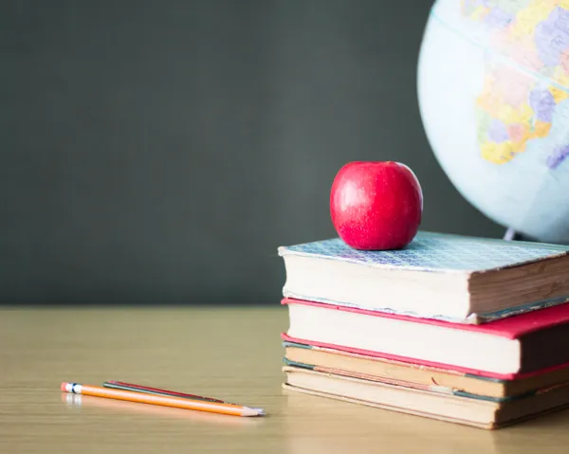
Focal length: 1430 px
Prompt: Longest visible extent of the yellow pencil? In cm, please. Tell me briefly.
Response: I'd put the yellow pencil at 16.7 centimetres.

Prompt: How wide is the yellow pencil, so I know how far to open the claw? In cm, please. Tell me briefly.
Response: It measures about 0.8 centimetres.

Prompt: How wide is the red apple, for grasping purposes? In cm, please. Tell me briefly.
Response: Around 8.0 centimetres across.

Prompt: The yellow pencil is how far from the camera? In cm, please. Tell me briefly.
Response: Close to 117.5 centimetres.

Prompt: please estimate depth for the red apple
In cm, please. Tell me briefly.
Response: Depth: 120.3 centimetres.

